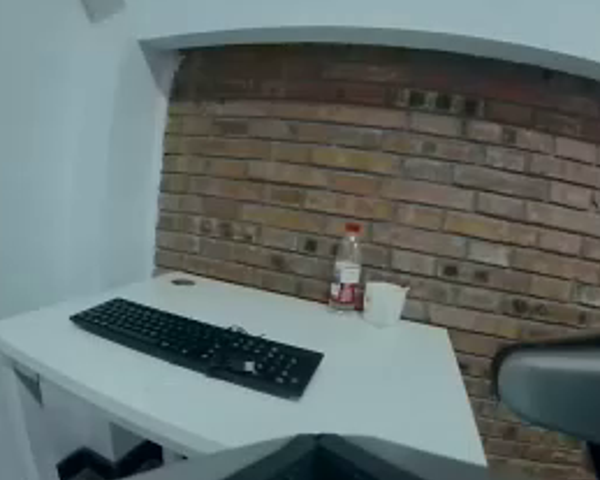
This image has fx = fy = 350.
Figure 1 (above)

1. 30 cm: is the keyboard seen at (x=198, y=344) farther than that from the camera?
Yes.
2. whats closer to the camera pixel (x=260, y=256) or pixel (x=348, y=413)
Pixel (x=348, y=413), by the look of it.
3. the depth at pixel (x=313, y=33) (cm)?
The camera is 77.7 cm from pixel (x=313, y=33).
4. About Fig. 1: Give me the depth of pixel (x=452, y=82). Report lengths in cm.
Roughly 79.3 cm from the viewpoint.
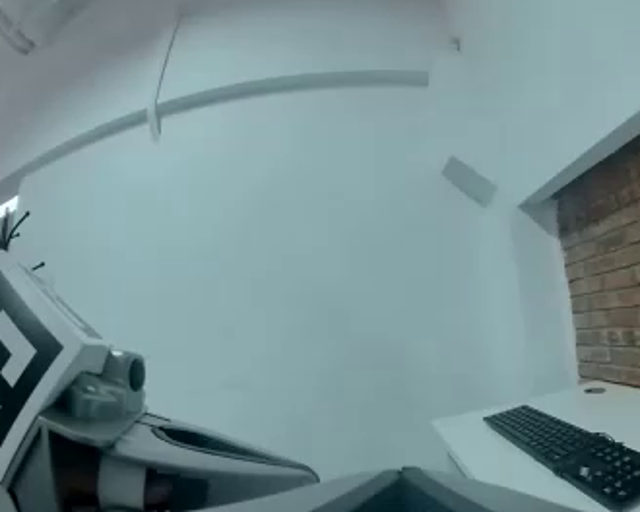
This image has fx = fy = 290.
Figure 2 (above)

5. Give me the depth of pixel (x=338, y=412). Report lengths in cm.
That's 94.7 cm.
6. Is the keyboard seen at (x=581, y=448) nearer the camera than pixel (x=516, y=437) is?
Yes.
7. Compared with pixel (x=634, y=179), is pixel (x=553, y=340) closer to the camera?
No.
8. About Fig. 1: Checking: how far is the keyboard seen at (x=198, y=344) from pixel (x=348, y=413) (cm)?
About 25.5 cm apart.
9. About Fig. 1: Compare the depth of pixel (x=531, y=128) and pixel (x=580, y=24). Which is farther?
Pixel (x=531, y=128), by depth.
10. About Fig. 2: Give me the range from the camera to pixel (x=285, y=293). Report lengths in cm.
Approximately 108.7 cm.
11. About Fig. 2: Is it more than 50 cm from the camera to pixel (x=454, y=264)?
Yes.
